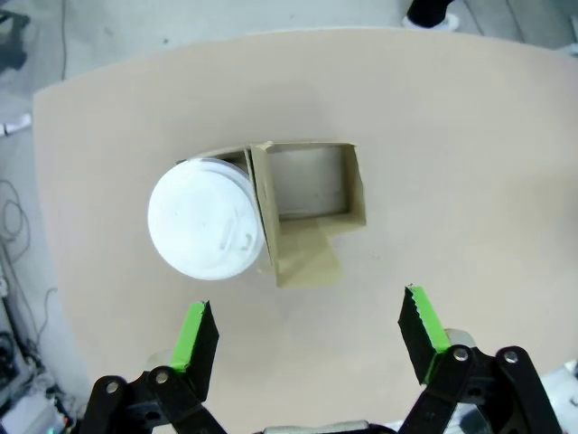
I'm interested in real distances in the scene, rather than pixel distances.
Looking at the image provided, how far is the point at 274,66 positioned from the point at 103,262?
1.165 ft

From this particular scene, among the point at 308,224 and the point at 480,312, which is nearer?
the point at 308,224

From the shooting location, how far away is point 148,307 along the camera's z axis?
1.398 feet

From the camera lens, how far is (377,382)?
0.448 metres

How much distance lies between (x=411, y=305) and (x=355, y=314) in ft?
1.065

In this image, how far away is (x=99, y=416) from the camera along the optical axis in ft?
0.233

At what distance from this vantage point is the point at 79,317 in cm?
43.0

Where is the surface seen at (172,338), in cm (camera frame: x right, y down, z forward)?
(-16.7, 16.9, 43.3)

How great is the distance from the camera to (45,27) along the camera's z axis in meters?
1.176

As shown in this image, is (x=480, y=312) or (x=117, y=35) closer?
(x=480, y=312)

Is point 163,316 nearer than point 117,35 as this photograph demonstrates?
Yes

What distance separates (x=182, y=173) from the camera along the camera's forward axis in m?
0.220

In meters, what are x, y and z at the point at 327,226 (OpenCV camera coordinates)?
(0.044, 0.005, 0.370)

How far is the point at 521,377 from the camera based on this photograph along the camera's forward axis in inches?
2.81

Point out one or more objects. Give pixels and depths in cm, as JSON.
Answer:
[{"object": "brown cardboard carrier", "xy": [312, 194], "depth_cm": 40.2}]

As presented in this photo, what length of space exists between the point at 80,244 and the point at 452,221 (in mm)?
527

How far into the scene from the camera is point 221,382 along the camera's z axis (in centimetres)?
44.5

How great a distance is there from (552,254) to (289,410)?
0.500 m
